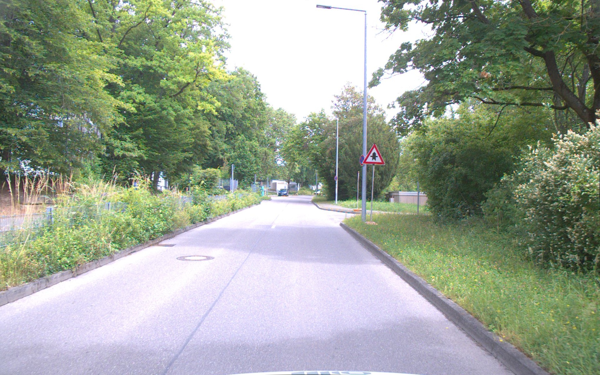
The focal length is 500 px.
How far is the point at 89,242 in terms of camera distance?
30.3 feet

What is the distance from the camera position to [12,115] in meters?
19.4

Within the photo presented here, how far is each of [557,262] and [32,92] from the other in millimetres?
20247

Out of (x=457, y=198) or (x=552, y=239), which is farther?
(x=457, y=198)

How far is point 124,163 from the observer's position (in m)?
32.1

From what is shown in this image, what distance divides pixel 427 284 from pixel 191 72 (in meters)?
29.0

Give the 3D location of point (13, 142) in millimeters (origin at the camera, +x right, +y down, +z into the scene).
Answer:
(-11476, -1557, 19889)

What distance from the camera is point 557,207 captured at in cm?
794

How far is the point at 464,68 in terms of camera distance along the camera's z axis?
11205 millimetres

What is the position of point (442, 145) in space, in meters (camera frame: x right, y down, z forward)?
(5.31, -1.44, 19.40)

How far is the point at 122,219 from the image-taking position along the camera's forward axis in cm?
1064

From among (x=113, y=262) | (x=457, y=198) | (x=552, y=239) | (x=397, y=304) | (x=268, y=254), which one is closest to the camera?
(x=397, y=304)

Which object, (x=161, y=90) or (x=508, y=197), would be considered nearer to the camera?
(x=508, y=197)

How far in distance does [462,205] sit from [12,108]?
54.4 ft

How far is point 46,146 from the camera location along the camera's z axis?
19.2 m

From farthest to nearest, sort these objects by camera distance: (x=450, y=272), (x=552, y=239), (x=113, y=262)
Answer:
(x=113, y=262) → (x=552, y=239) → (x=450, y=272)

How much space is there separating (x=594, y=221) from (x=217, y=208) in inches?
704

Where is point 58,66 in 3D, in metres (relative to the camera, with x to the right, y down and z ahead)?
(-9.06, -4.13, 18.57)

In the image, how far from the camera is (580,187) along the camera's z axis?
270 inches

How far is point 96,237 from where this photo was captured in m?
9.47

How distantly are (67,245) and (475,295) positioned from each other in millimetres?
6396

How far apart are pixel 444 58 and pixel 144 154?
25484 mm
